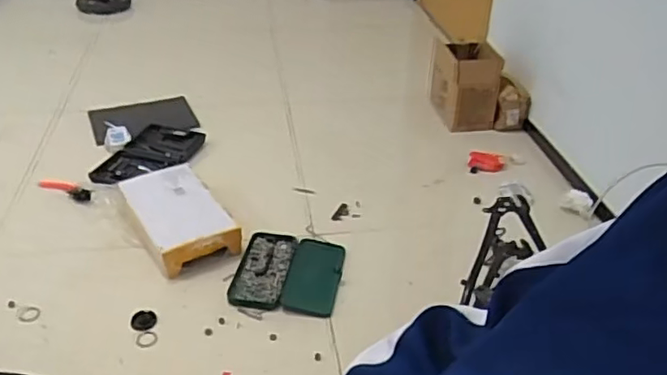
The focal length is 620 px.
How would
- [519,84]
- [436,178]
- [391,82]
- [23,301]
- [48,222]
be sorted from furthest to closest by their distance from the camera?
[391,82] → [519,84] → [436,178] → [48,222] → [23,301]

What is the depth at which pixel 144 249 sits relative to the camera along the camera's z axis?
1.569m

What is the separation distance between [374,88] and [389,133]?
33.6 cm

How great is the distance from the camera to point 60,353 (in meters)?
1.306

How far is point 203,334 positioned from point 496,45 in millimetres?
1405

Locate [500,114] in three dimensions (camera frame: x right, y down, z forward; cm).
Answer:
(56.0, -24.4, 209.1)

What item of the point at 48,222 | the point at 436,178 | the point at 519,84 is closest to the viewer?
the point at 48,222

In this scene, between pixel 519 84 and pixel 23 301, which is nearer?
pixel 23 301

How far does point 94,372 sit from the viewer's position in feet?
4.176

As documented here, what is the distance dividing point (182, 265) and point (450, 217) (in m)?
0.730

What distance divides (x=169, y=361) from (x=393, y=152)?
985mm

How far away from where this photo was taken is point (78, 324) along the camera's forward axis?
1372mm

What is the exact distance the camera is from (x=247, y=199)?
173.9cm

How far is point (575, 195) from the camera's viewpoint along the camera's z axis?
66.09 inches

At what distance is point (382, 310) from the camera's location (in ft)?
4.627

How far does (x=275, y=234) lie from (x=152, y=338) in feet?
1.366

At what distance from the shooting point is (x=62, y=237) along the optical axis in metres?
1.603

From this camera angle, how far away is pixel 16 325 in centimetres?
133.3

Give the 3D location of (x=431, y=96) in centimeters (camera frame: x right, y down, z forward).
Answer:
(35.3, -32.6, 224.8)

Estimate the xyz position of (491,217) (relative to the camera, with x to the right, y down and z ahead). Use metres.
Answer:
(0.360, 0.068, 1.423)

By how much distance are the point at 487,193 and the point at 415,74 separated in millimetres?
766

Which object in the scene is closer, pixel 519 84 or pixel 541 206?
pixel 541 206

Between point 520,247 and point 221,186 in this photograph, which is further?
point 221,186
